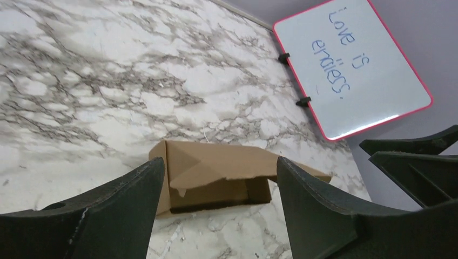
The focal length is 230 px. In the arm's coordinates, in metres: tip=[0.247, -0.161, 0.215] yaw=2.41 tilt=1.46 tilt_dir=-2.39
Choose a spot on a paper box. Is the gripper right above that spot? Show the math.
Paper box: at (218, 174)
Where the gripper would land: (127, 218)
Offset right in the image ≈ 0.037 m
Offset up in the image ≈ 0.020 m
Image right, in the arm's axes = (cos(yaw), sin(yaw)) = (cos(2.41), sin(2.41)) = (-0.744, 0.668)
Image up, in the arm's axes = (-sin(yaw), cos(yaw)) = (-0.668, -0.744)
Move = offset right × image right + offset up × image up = 0.037 × (-0.744, 0.668) + 0.020 × (-0.668, -0.744) = (-0.041, 0.010) m
Target = tip + move = (0.247, -0.161) + (-0.041, 0.010) = (0.206, -0.151) m
Distance to move = √((-0.041)² + 0.010²) = 0.042 m
Lined up (within 0.02 m)? 0.042 ≥ 0.02, so no
